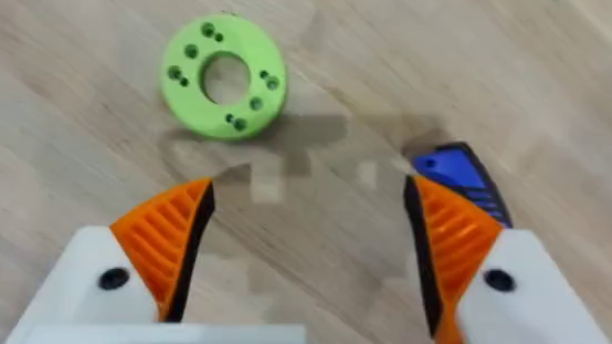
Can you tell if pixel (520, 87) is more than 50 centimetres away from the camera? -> no
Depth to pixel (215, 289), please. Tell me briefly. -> It's about 31.9 centimetres away.
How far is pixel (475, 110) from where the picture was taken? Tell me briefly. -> Maybe 32.9 centimetres.
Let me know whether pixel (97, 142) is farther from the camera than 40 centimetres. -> no
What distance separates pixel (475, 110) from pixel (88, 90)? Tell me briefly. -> It comes to 29.9 centimetres.
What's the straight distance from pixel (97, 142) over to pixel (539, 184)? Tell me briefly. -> That's roughly 35.4 centimetres.
